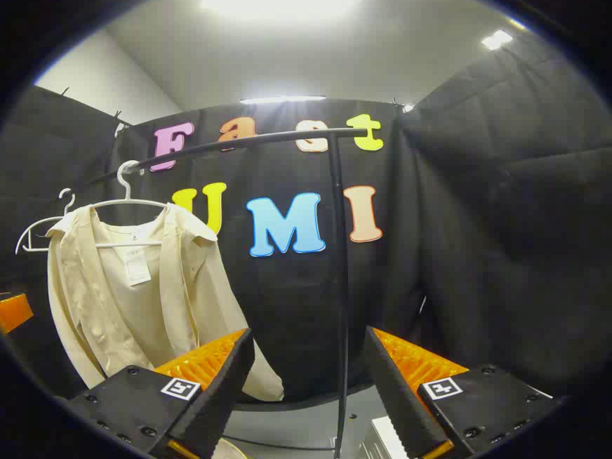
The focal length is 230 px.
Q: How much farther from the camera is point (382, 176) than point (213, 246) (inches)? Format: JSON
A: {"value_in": 24.7}
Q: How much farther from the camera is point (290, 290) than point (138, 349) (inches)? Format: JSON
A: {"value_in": 27.8}
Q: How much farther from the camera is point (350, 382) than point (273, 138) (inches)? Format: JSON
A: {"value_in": 28.2}
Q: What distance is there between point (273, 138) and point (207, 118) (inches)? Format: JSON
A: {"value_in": 45.7}
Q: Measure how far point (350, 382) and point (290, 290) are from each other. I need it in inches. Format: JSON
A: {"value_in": 32.0}
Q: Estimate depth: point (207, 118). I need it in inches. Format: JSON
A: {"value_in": 45.2}
